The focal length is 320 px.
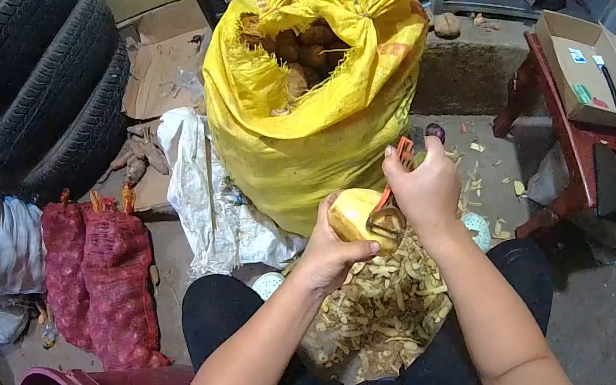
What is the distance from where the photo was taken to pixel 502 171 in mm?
876

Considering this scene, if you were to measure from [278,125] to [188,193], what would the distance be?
31.8 cm

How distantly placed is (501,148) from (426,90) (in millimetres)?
319

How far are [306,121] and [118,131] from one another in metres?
0.83

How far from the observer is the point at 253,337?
32.8 centimetres

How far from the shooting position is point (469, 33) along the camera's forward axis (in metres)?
0.69

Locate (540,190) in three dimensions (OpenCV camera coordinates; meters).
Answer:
(0.695, -0.005, 0.781)

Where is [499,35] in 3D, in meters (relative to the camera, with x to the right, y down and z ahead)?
(0.502, -0.428, 0.671)

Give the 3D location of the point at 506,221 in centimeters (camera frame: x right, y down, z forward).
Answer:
(59.0, 8.7, 82.0)

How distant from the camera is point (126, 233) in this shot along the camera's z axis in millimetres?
863

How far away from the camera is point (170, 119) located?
770 millimetres

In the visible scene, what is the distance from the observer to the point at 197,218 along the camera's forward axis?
0.72 m

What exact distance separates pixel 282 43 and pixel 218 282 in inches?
21.46

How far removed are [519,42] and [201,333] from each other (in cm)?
97.5

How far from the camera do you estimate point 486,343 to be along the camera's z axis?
0.910ft

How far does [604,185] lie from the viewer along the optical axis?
40.6cm

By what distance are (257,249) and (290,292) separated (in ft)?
1.57

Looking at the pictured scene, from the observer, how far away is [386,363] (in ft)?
2.43
